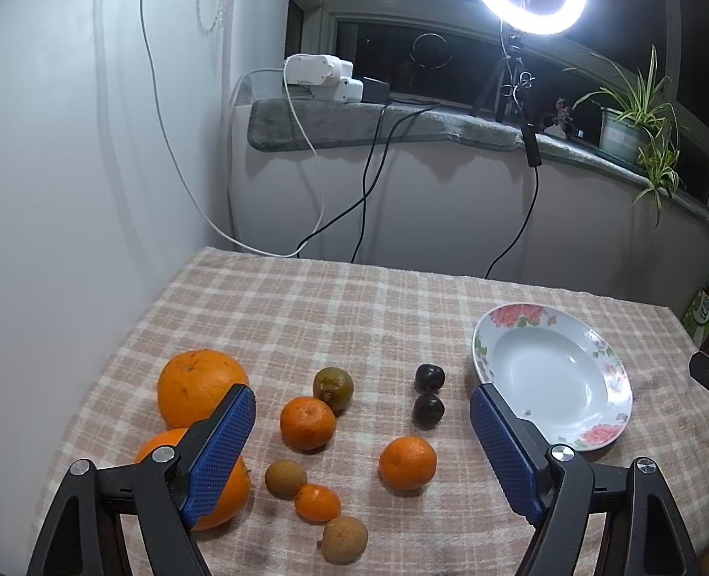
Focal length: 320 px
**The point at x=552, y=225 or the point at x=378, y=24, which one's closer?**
the point at x=552, y=225

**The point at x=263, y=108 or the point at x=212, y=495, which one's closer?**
the point at x=212, y=495

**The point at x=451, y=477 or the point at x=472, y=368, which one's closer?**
the point at x=451, y=477

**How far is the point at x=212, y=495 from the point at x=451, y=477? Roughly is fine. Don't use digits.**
one hundred eighty-one millimetres

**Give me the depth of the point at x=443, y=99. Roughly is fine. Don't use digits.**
one thousand eighty millimetres

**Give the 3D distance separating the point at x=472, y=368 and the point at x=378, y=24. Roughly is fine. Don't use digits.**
one thousand two hundred twenty-one millimetres

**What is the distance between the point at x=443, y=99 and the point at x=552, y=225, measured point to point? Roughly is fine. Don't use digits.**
eight hundred forty-nine millimetres

